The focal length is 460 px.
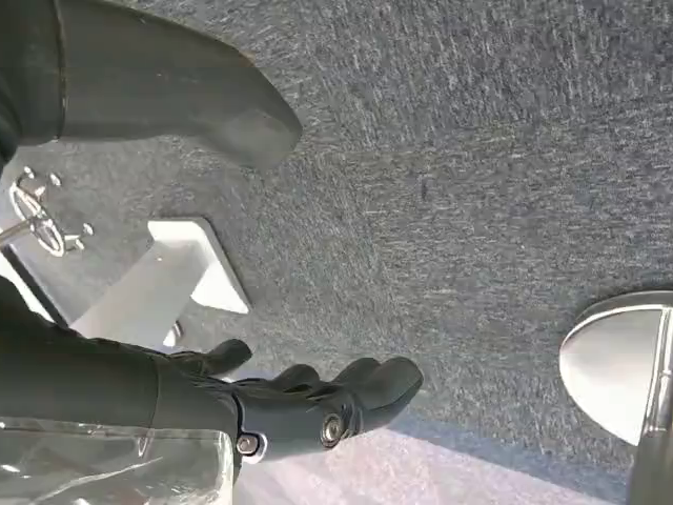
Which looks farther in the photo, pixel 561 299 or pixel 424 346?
pixel 424 346

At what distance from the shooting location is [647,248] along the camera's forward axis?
0.64 metres

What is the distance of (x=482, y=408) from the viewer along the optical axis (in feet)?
3.27

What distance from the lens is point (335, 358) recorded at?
119.9 centimetres

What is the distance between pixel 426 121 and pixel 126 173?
93.8 centimetres

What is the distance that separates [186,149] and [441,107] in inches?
25.59

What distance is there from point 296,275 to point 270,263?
7.7 centimetres

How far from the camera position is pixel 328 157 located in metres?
0.84

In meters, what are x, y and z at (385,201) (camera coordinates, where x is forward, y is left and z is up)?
(0.825, -0.086, 0.091)

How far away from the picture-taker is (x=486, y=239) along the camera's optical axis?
2.489 feet

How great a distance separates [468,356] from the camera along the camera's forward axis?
3.053ft

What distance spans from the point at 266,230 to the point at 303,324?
286 mm

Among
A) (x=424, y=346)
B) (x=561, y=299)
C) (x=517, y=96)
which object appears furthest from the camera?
(x=424, y=346)

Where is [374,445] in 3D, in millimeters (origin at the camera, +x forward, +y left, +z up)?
(1349, -111, -570)

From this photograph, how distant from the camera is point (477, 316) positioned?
859 millimetres

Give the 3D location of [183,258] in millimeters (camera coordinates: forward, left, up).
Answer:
(1197, 413, -16)

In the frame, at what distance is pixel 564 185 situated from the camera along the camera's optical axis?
0.65 meters

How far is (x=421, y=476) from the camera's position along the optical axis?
1.30 metres

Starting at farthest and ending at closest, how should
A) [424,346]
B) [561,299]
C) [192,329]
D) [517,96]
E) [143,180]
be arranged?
1. [192,329]
2. [143,180]
3. [424,346]
4. [561,299]
5. [517,96]

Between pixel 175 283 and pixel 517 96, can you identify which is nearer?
pixel 517 96

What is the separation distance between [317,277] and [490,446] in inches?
21.61

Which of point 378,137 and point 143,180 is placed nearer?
point 378,137

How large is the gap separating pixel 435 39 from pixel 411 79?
0.214 feet
